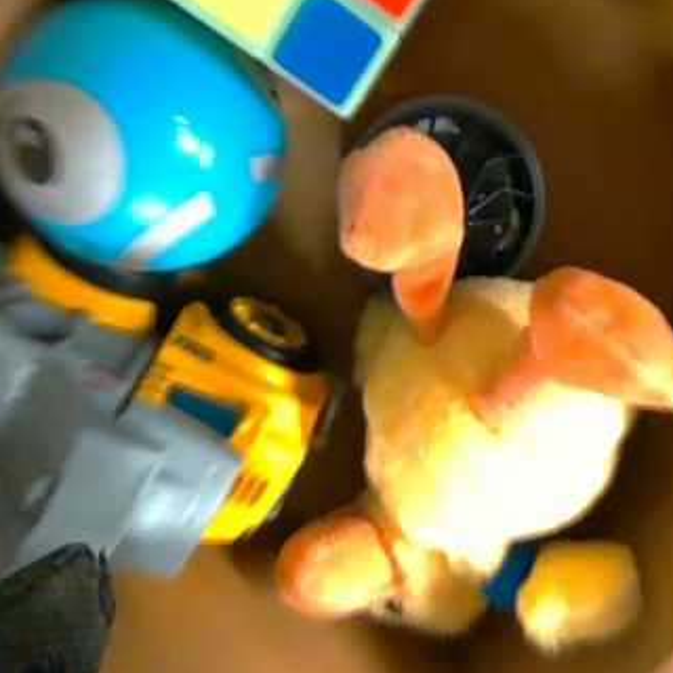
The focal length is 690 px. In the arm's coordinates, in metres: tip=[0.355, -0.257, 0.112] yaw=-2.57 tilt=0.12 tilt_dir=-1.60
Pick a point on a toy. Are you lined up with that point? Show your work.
Toy: at (512, 366)
Where the gripper would land: (415, 382)
Offset right in the image ~ 0.021 m
Offset up in the image ~ 0.008 m
Image right, in the arm's axes = (cos(yaw), sin(yaw)) = (cos(-2.57), sin(-2.57)) = (-0.841, -0.541)
Image up, in the arm's axes = (-sin(yaw), cos(yaw)) = (0.541, -0.841)
Move = offset right * image right + offset up * image up = 0.021 * (-0.841, -0.541) + 0.008 * (0.541, -0.841) = (-0.013, -0.018) m
Target = tip + move = (0.355, -0.257) + (-0.013, -0.018) = (0.342, -0.275) m
Length of the move = sqrt((-0.013)**2 + (-0.018)**2) = 0.022 m
Lined up (within 0.02 m)? 0.022 >= 0.02, so no
